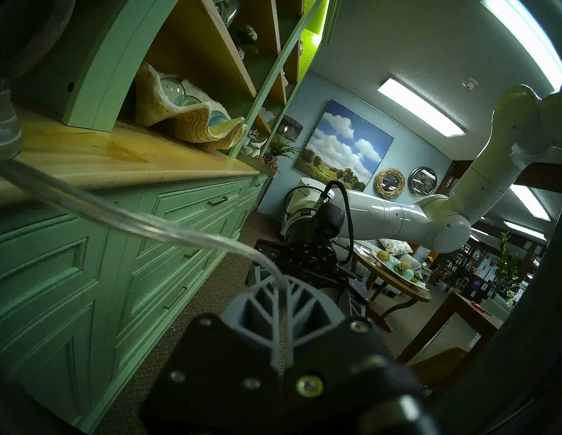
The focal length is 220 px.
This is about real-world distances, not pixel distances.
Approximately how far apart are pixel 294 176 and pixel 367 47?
198.7 centimetres

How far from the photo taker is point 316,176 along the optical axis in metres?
3.572

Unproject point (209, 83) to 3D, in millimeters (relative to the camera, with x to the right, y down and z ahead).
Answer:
(-368, -688, 1057)

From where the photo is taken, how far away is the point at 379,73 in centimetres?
254.0

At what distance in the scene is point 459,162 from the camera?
3456 mm

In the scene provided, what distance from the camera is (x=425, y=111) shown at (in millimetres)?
2647

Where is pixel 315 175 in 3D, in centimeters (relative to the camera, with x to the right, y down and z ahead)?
(57.4, -69.0, 356.4)

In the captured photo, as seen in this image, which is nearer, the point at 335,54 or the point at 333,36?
the point at 333,36

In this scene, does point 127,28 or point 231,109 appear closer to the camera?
point 127,28

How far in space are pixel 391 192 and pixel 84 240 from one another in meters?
4.088

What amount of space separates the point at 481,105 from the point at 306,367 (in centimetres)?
316.7

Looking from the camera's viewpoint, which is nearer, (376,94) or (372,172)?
(376,94)

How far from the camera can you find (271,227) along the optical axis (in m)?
3.166

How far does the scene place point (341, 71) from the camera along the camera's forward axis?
2.929 metres

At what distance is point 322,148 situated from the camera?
3482 millimetres

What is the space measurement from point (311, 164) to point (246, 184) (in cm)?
252.7

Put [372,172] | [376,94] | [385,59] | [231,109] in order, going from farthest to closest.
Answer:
[372,172] → [376,94] → [385,59] → [231,109]

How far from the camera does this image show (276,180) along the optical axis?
11.630ft

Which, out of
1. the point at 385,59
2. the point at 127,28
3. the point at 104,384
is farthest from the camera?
the point at 385,59

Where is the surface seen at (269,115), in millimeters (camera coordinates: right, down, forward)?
(-90, -817, 1719)

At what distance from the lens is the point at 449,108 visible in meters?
2.377

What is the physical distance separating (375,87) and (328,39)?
1340mm

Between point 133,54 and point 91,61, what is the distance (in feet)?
0.273
